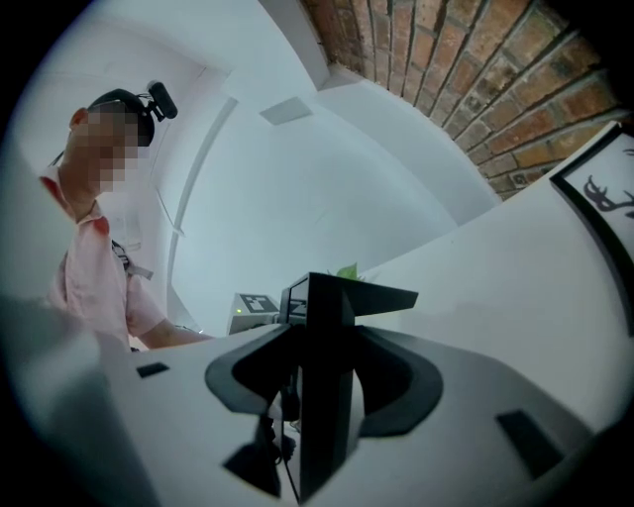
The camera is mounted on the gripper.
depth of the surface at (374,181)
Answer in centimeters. 60.4 cm.
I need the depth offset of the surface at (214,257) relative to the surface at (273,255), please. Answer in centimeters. 17.3 cm.
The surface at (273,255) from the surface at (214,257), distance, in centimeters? 58.6 cm.
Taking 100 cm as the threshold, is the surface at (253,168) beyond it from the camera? No.
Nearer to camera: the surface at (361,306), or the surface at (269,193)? The surface at (361,306).
